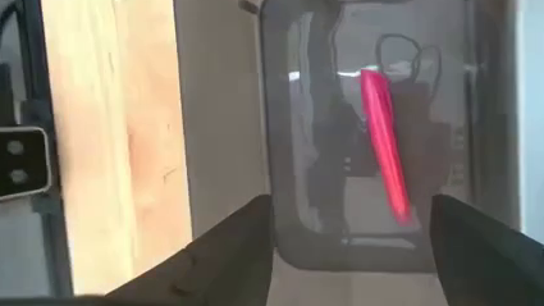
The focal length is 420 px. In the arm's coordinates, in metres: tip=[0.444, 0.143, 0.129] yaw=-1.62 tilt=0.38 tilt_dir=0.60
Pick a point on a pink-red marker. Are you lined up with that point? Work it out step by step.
Pink-red marker: pixel (383, 145)
Spot straight below the gripper: (388, 163)
Offset right in the image: about -0.002 m
Offset up in the image: about 0.010 m
Image right, in the arm's axes = (cos(yaw), sin(yaw)) = (cos(-1.62), sin(-1.62)) = (-0.049, -0.999)
Image up, in the arm's axes = (-sin(yaw), cos(yaw)) = (0.999, -0.049)
Move = offset right * image right + offset up * image up = -0.002 * (-0.049, -0.999) + 0.010 * (0.999, -0.049) = (0.010, 0.002) m
Goal = tip + move = (0.444, 0.143) + (0.010, 0.002) = (0.454, 0.145) m
Length of the move = sqrt(0.010^2 + 0.002^2) = 0.010 m
Lined up (within 0.02 m)? 0.010 < 0.02, so yes
